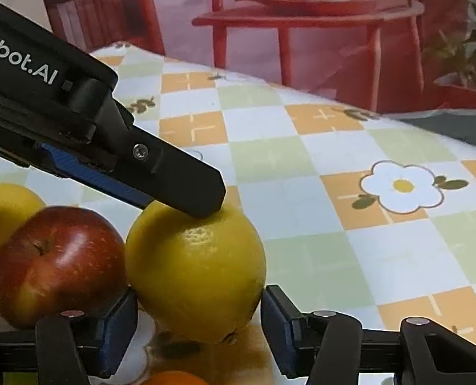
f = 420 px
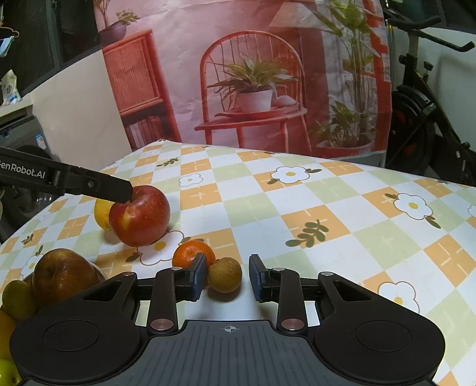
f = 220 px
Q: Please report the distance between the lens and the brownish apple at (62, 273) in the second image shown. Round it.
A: Roughly 13 centimeters.
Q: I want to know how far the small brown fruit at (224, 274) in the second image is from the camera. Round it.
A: About 16 centimeters.
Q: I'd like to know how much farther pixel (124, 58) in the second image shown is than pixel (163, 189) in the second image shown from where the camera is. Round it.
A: Roughly 27 centimeters.
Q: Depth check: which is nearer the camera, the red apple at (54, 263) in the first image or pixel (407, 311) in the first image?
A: Going with the red apple at (54, 263) in the first image.
